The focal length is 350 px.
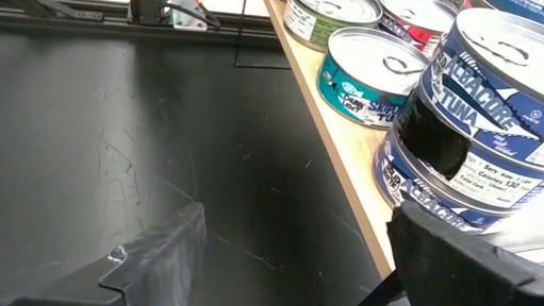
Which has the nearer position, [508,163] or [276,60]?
[508,163]

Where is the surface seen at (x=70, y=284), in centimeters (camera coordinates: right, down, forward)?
(-3.5, 2.3, 5.9)

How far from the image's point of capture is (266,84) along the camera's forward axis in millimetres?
508

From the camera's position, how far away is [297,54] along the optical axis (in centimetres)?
29.9

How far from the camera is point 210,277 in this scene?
0.298 meters

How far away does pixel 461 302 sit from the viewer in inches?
2.83

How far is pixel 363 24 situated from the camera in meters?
0.293

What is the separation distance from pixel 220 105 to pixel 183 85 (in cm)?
6.1

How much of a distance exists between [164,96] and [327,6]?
242 millimetres

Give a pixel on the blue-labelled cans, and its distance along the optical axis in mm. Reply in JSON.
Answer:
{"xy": [508, 112], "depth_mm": 137}

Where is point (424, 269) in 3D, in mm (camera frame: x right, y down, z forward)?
(38, 29, 85)

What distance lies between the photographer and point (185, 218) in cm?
9.2

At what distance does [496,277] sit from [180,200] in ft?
1.028

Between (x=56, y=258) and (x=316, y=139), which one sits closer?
(x=56, y=258)

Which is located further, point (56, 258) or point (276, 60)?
point (276, 60)

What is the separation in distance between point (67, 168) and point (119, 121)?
0.082m

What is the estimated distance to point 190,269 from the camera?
0.294 ft

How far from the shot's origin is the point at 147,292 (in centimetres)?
6.5
